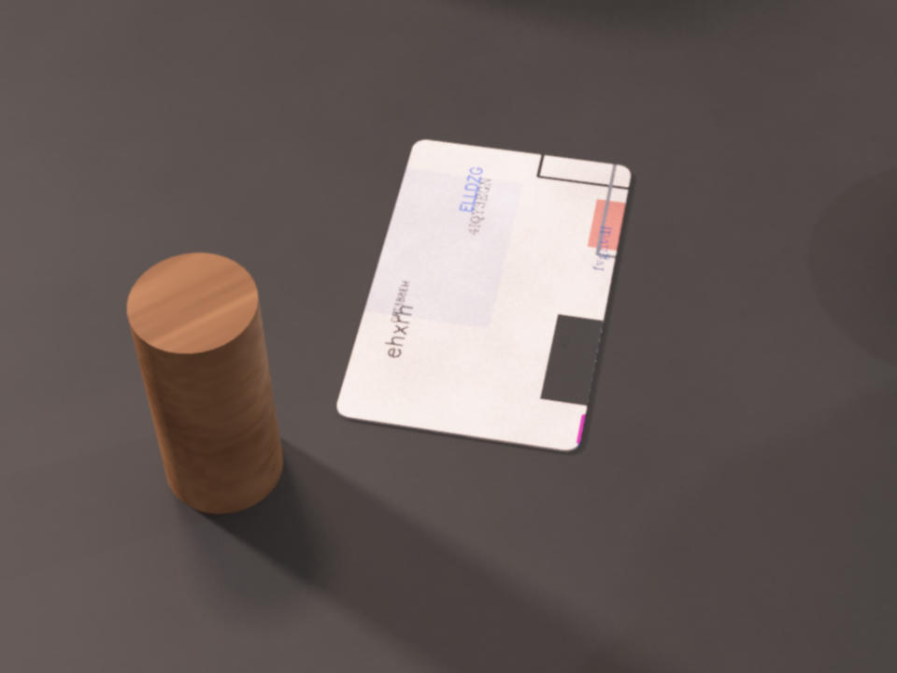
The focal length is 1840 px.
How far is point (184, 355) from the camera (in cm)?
34.6
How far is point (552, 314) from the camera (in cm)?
41.9
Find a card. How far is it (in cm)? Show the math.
Position in the image: (489, 296)
Opposite edges: (376, 271), (604, 315)
Apparent size = √((604 − 376)² + (315 − 271)²) = 232 px
Real size ≈ 5.4 cm
Distance = focal length × real size ÷ apparent size = 1840 × 5.4 ÷ 232 = 42.8 cm
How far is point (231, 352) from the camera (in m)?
0.350
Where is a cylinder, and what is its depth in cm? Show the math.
Position in the image: (207, 380)
Opposite edges: (147, 398), (268, 368)
Apparent size = √((268 − 147)² + (398 − 368)²) = 125 px
Real size ≈ 2.5 cm
Distance = focal length × real size ÷ apparent size = 1840 × 2.5 ÷ 125 = 36.8 cm
